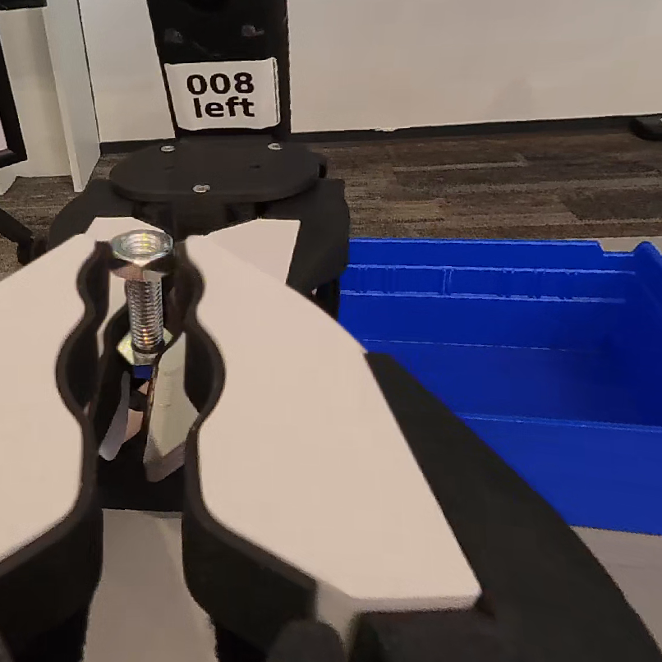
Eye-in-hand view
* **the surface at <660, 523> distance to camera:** 19.5 inches.
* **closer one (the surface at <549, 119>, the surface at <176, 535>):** The surface at <176, 535>.
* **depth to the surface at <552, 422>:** 17.0 inches.
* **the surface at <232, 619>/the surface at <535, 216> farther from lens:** The surface at <535, 216>.
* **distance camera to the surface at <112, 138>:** 112.0 inches.
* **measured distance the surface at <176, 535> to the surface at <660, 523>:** 12.0 inches.
